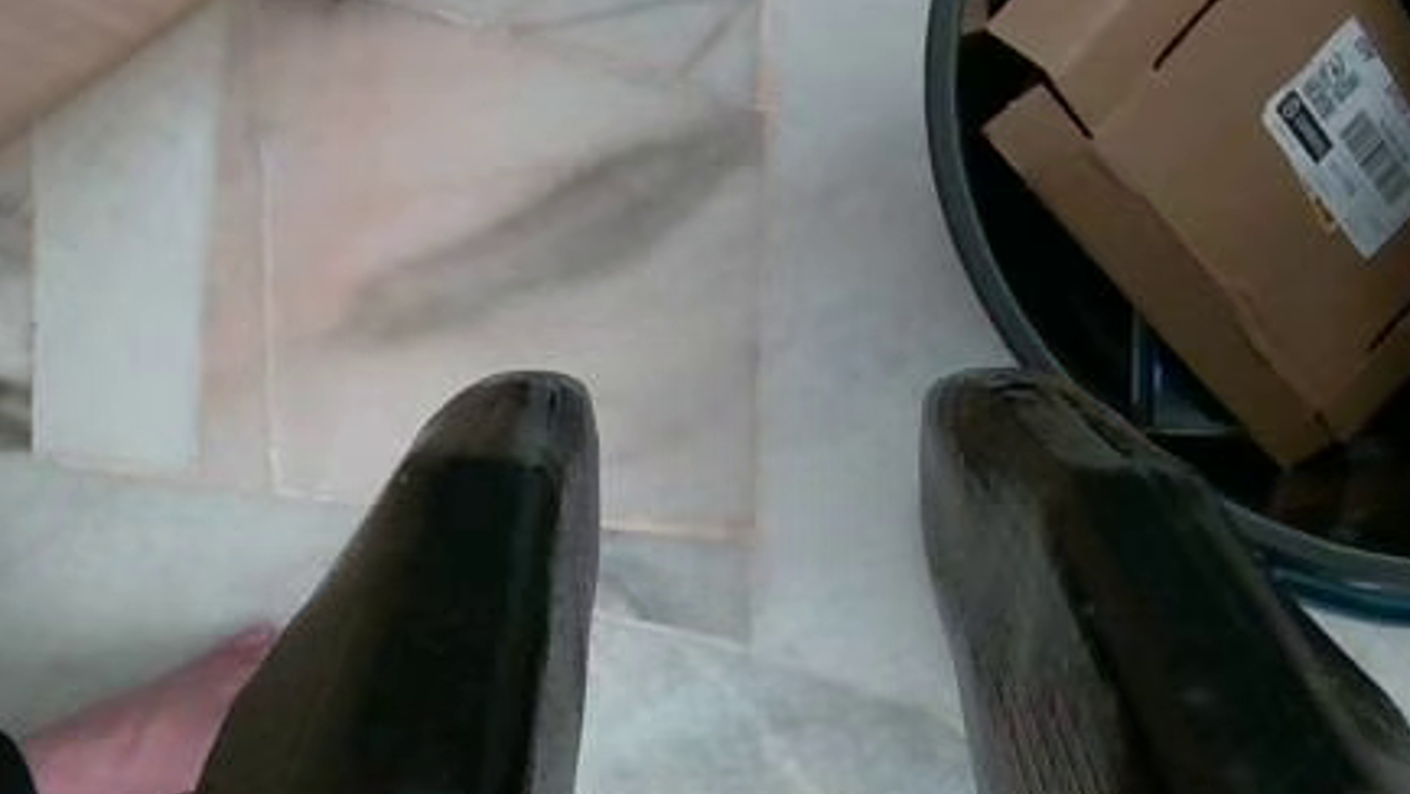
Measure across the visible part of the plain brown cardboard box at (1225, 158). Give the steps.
Real size ≈ 15.4 cm
Edge pixels: (1101, 267), (1400, 5)
Apparent size = √((1400 − 1101)² + (267 − 5)²) = 398 px
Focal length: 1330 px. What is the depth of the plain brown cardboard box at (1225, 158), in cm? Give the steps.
Distance from the camera = focal length × real size ÷ apparent size = 1330 × 15.4 ÷ 398 = 51.5 cm
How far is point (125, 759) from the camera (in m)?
0.690
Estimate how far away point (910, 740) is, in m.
0.647
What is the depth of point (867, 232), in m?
0.692
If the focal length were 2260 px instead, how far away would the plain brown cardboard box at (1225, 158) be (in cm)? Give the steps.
Distance from the camera = focal length × real size ÷ apparent size = 2260 × 15.4 ÷ 398 = 87.4 cm
